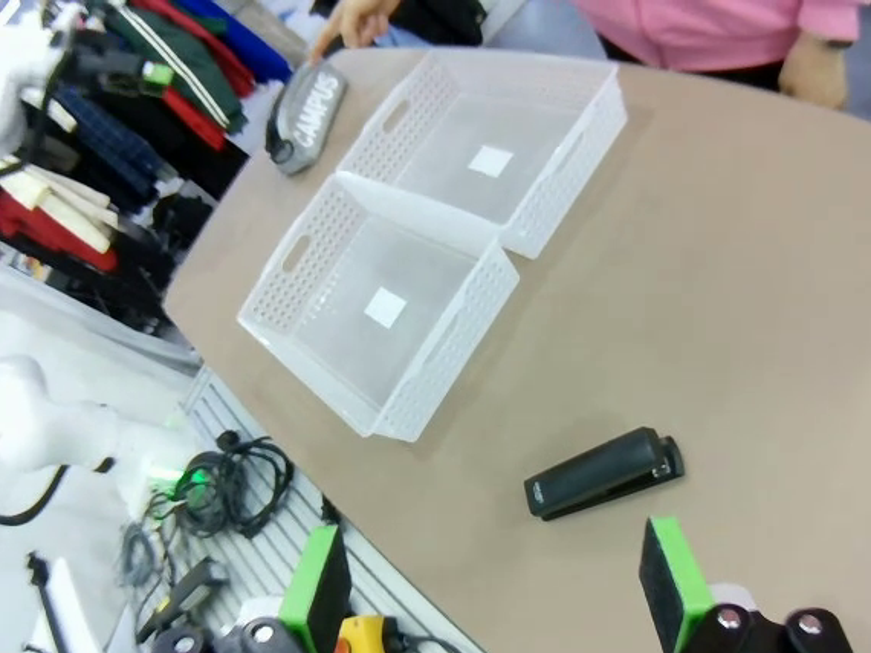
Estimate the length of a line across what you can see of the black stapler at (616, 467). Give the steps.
True size ≈ 12.2 cm
Endpoints: (526, 497), (677, 447)
Size in the image = √((677 - 526)² + (497 - 447)²) = 159 px
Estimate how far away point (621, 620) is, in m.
0.387
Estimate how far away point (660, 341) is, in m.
0.446
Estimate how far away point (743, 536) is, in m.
0.365
